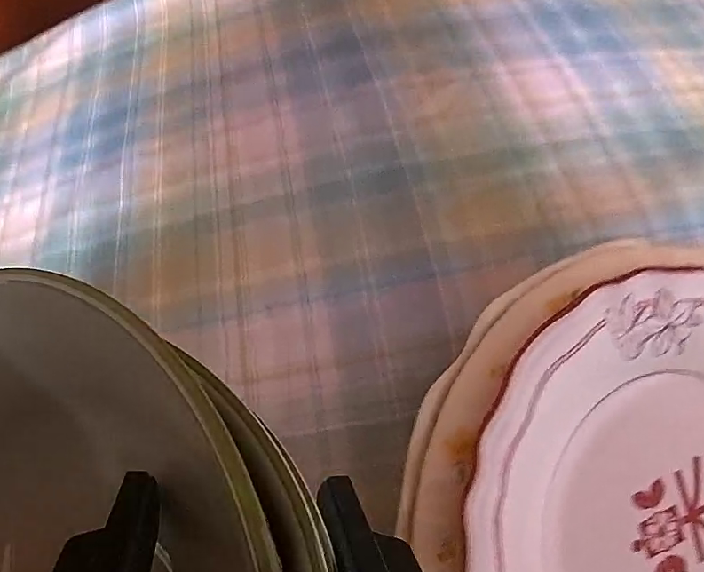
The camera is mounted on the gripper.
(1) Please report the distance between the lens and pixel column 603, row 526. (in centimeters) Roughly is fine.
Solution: About 16 cm
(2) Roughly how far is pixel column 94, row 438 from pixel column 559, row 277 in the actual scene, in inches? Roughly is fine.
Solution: About 6 in
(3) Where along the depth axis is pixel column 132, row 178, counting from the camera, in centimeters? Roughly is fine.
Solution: About 30 cm
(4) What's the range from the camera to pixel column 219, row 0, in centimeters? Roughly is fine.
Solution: About 38 cm
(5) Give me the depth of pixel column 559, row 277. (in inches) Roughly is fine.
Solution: About 8 in
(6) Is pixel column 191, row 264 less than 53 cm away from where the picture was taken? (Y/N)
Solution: Y
